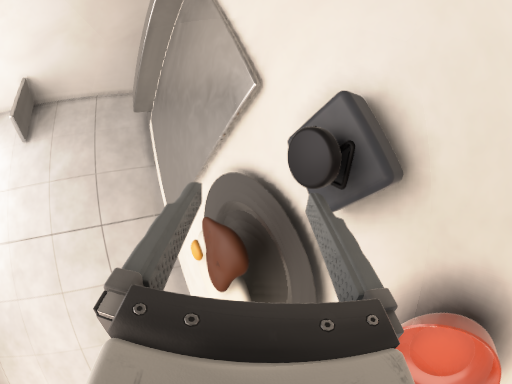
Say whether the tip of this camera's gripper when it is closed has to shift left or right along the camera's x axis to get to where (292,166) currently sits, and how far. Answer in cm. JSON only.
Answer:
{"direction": "right", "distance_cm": 3.1}

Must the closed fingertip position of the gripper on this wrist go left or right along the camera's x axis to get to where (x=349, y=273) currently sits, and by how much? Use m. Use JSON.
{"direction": "right", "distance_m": 0.042}

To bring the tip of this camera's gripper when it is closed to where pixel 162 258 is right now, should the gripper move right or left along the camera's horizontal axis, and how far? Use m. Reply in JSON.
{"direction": "left", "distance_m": 0.040}

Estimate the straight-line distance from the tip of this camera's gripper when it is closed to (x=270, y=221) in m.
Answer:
0.153

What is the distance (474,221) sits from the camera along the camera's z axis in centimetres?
11.5

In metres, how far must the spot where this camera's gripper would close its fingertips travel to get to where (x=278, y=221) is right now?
0.138

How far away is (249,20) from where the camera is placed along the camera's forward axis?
29.9 centimetres

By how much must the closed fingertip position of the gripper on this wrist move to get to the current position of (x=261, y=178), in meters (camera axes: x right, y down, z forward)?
(0.009, -0.025, 0.175)

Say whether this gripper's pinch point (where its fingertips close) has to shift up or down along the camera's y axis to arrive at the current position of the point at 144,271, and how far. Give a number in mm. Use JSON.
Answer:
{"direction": "down", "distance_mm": 27}

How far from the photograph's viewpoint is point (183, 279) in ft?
3.511

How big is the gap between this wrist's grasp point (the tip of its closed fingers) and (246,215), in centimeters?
22.3

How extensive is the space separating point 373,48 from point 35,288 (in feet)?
4.703

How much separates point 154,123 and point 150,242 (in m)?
1.030

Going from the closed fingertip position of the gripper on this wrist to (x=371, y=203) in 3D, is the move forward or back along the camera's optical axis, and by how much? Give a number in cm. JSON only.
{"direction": "forward", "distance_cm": 3.1}

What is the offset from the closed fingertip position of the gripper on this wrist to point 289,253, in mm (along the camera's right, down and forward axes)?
(46, 78, 122)

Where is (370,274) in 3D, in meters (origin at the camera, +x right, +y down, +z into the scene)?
(0.051, 0.037, 0.085)

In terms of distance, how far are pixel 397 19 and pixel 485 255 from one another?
0.218 meters

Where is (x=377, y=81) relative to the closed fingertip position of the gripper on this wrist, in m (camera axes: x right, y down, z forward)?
(0.114, -0.107, 0.001)

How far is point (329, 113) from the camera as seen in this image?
0.582 ft

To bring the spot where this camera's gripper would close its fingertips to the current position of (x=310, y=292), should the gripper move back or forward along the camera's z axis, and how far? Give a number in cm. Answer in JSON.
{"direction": "forward", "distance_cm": 9.5}
